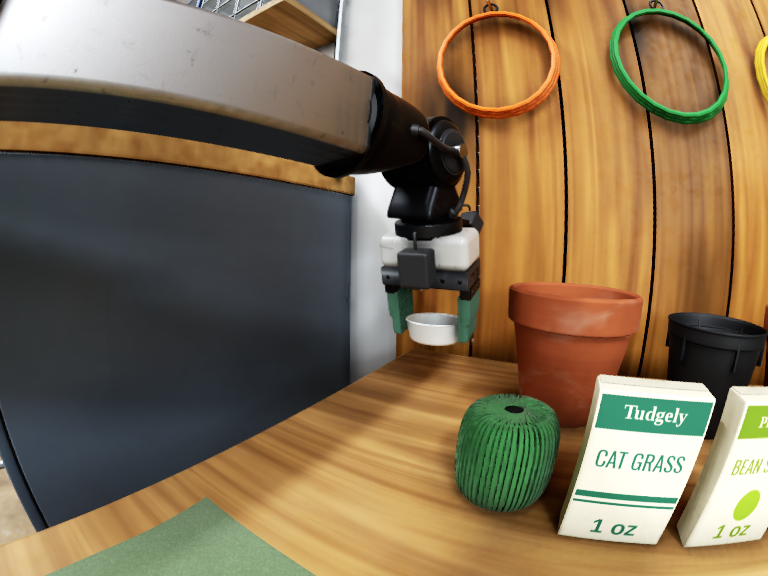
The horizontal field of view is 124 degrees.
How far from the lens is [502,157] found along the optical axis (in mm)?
522

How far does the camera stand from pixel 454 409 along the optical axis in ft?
1.25

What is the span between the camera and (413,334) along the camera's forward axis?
38.8 cm

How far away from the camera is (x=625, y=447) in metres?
0.15

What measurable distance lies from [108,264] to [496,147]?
0.57 meters

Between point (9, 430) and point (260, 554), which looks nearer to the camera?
point (260, 554)

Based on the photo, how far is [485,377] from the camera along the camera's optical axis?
47.9 centimetres

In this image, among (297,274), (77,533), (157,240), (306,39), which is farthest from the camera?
(306,39)

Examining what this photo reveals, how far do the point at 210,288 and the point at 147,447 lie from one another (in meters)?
0.23

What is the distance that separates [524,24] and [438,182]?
0.44 metres

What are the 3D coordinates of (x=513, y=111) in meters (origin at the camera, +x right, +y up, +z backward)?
(0.201, 0.274, -0.480)

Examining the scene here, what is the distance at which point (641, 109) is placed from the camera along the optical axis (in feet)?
1.31

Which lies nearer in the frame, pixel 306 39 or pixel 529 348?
pixel 529 348

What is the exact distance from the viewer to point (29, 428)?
212mm

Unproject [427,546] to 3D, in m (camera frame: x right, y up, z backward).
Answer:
(0.027, -0.162, -0.180)

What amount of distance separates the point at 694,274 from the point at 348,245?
2.067 ft

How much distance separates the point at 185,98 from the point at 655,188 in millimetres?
579

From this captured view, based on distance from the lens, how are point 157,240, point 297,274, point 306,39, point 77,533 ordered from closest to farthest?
1. point 77,533
2. point 157,240
3. point 297,274
4. point 306,39

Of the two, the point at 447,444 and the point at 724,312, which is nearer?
the point at 447,444

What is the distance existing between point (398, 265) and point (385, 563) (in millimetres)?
253

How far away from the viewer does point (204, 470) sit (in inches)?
9.42

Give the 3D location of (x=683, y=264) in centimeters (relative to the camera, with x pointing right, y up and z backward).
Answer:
(44.9, 3.5, -39.8)

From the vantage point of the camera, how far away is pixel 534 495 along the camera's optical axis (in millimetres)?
201
